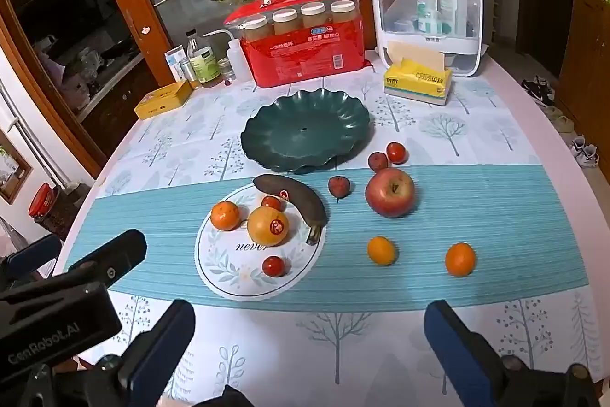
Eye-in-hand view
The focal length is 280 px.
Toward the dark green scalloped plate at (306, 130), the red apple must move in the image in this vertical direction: up.
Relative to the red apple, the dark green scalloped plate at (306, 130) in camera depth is farther.
